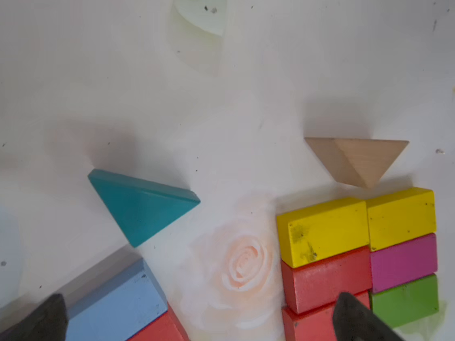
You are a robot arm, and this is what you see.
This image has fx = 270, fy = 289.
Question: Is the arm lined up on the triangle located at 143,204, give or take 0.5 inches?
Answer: no

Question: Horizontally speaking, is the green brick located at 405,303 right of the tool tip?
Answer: yes

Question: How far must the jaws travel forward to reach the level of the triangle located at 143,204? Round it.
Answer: 5 centimeters

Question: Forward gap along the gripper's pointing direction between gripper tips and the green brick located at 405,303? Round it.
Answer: 7 centimeters

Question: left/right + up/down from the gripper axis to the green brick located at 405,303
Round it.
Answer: 15 centimeters right; 10 centimeters down

